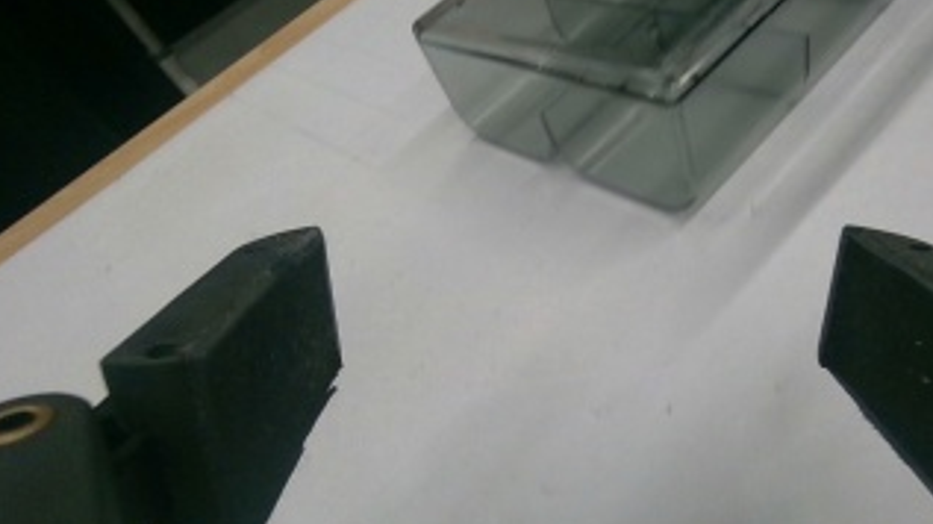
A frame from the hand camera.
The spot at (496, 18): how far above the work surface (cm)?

3.2 centimetres

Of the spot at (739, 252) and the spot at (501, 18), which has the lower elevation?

the spot at (739, 252)

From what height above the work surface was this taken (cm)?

14.3 centimetres

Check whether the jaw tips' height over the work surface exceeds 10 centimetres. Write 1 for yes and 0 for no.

0

